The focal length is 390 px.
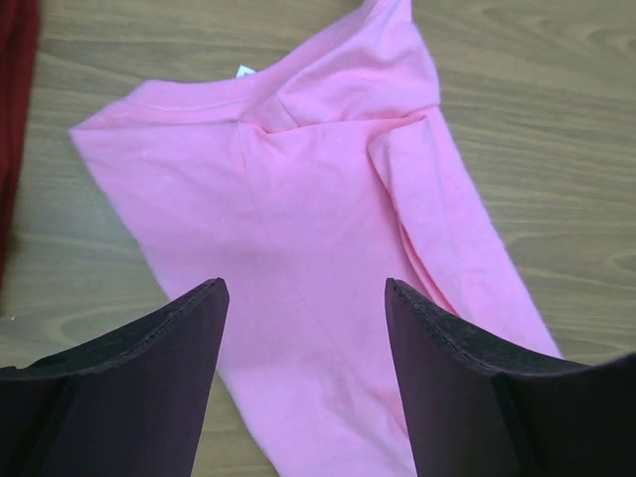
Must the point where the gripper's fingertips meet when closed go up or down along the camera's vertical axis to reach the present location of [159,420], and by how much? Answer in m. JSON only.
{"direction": "down", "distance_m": 0.024}

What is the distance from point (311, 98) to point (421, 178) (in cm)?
9.2

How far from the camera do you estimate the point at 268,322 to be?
0.26m

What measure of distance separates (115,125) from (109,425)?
0.21 m

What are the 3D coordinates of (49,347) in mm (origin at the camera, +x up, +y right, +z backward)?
(-63, -167, -236)

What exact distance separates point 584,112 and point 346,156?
0.640ft

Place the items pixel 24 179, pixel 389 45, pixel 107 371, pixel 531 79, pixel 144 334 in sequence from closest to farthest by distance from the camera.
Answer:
pixel 107 371 < pixel 144 334 < pixel 24 179 < pixel 389 45 < pixel 531 79

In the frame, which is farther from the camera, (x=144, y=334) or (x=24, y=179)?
(x=24, y=179)

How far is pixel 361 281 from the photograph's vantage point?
27.2 cm

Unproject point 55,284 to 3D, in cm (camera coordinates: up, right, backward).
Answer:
(-2.5, -16.1, -23.4)

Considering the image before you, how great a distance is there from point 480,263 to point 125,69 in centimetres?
27.2

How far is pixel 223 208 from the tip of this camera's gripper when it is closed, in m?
0.12

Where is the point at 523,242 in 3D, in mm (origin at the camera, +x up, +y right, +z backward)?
(1, 155, -295)

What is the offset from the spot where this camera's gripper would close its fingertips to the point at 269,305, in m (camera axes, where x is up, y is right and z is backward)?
(-0.025, -0.028, -0.109)

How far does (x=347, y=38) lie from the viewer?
255 millimetres

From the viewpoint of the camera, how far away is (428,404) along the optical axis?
93mm

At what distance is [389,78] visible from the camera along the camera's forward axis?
0.26 metres

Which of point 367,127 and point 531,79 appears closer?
point 367,127

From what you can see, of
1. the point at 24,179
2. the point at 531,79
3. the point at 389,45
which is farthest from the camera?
the point at 531,79

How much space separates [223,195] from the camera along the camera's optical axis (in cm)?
24.9

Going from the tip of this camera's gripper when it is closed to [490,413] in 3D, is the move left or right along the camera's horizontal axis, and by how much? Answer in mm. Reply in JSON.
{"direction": "right", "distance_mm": 32}

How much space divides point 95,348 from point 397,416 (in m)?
0.24

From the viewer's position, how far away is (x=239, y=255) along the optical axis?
254 mm

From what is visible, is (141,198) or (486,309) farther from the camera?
(486,309)

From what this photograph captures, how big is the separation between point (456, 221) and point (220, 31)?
204 millimetres

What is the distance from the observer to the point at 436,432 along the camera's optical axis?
0.09 m

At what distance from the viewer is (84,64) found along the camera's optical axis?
22.8 centimetres
